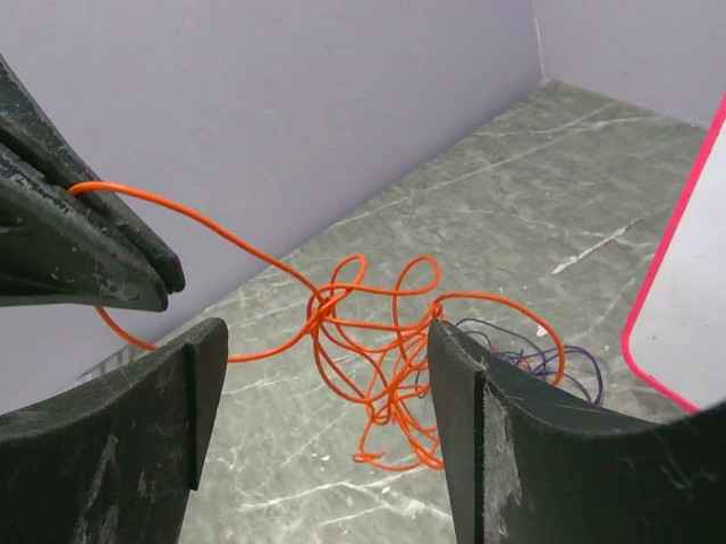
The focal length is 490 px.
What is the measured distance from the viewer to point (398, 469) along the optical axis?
40.5 centimetres

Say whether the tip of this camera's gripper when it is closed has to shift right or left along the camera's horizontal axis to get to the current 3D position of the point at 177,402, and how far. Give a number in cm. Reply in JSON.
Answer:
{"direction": "left", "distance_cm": 2.9}

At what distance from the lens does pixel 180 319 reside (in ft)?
2.256

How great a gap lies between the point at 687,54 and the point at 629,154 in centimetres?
10.3

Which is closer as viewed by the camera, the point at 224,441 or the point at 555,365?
the point at 555,365

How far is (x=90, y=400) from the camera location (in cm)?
8.2

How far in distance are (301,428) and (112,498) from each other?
0.417 m

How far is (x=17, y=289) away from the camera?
130 millimetres

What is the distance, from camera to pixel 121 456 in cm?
7.8

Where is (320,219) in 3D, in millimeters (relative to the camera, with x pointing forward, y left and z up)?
(693, 61, 74)

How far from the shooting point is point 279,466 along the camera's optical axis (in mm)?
456

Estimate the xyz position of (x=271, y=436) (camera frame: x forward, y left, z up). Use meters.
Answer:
(0.484, 0.091, -0.163)

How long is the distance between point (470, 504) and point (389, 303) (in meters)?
0.455

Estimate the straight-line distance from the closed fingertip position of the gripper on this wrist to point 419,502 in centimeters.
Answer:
28.7

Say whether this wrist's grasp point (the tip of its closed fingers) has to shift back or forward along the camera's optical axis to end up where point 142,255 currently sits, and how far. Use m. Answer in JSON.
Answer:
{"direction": "back", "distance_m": 0.023}

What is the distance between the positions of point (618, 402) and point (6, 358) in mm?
720

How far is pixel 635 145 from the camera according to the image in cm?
53.6

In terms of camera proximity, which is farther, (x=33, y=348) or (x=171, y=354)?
(x=33, y=348)

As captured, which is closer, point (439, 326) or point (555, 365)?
point (439, 326)

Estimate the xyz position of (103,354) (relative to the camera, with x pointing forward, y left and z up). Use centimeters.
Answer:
(69.2, 37.3, -11.8)

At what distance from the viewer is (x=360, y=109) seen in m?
0.635

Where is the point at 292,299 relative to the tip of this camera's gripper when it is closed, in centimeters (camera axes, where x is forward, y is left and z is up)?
(46.4, 7.8, -1.7)

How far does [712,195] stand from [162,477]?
13.24 inches

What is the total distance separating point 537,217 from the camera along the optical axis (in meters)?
0.528

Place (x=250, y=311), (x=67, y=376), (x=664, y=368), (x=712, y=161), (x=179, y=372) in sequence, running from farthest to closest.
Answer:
(x=67, y=376) → (x=250, y=311) → (x=664, y=368) → (x=712, y=161) → (x=179, y=372)

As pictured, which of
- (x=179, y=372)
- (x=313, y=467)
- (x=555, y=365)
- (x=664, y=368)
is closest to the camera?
(x=179, y=372)

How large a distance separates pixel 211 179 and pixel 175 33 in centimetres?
16.8
